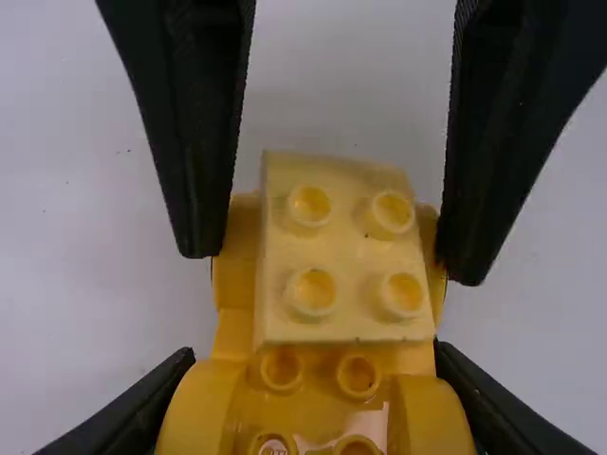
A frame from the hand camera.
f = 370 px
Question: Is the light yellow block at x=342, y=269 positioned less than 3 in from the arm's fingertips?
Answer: Yes

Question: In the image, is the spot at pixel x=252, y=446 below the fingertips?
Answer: Yes

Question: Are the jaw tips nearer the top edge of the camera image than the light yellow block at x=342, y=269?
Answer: No

